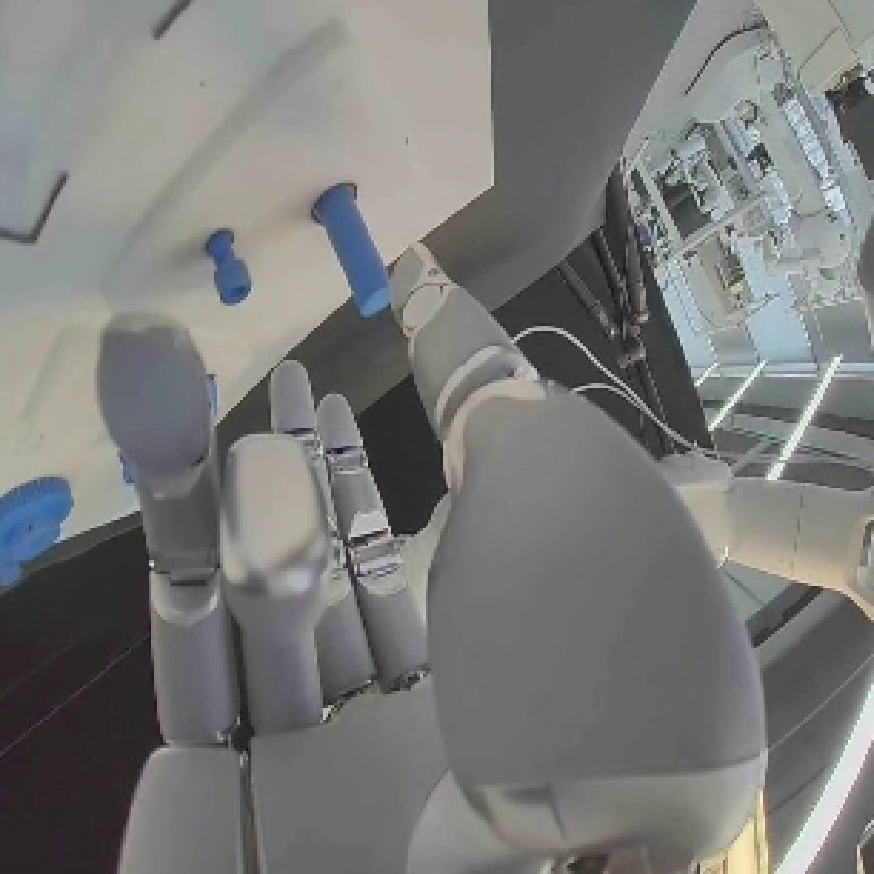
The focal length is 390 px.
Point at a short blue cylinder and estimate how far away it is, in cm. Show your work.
Location: (335, 209)
Edge pixels: (330, 190), (374, 311)
Apparent size = sqrt((374 - 330)**2 + (311 - 190)**2) = 129 px
Actual size ~ 4.4 cm
Distance from the camera = focal length * actual size / apparent size = 390 * 4.4 / 129 = 13.3 cm
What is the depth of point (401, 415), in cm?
69.8
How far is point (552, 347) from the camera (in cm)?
65.5
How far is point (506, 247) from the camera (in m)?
0.375
